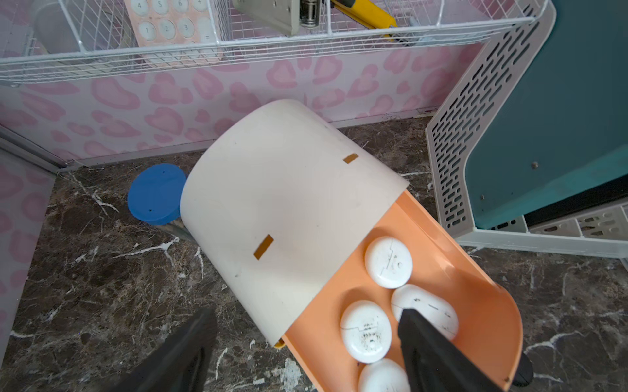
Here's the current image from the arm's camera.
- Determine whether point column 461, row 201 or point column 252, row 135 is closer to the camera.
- Point column 252, row 135.
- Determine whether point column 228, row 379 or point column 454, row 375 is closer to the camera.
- Point column 454, row 375.
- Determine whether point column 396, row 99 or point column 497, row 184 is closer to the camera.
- Point column 497, row 184.
